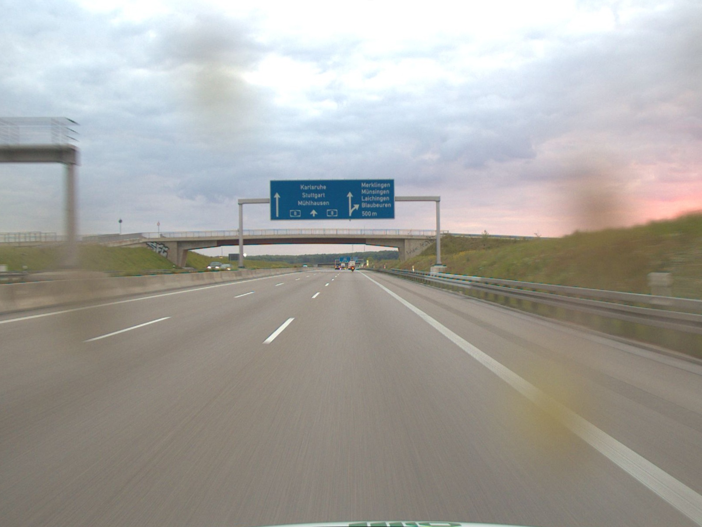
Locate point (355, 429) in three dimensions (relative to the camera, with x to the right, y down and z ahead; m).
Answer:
(0.04, 1.48, 6.66)

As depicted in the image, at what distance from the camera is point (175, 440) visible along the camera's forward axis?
635 cm

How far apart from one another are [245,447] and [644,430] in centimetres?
371

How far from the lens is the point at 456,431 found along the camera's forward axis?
21.6 ft

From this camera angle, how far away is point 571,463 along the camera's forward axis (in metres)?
5.51

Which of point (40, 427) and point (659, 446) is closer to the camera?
point (659, 446)

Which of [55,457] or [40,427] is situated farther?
[40,427]

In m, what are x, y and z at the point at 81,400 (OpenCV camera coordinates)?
(-3.03, 1.47, 8.05)

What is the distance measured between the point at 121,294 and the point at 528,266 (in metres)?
22.4

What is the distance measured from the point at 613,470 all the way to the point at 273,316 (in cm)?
1549

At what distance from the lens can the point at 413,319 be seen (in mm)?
19860

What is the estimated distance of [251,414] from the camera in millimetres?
7298

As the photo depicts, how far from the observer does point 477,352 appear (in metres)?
12.5

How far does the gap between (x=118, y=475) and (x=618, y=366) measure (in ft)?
26.4

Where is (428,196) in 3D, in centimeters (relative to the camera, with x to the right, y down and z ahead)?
(814, -665, 7363)

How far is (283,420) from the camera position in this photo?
6.98m

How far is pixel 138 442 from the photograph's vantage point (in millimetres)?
6143

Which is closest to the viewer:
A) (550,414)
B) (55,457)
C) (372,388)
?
(55,457)

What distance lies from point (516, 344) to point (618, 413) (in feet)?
20.9

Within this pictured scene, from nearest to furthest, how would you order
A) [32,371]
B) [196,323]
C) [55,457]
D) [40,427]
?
[55,457]
[40,427]
[32,371]
[196,323]

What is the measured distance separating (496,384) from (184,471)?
4.91m

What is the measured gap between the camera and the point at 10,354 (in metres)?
12.0

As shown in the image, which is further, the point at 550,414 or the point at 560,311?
the point at 560,311
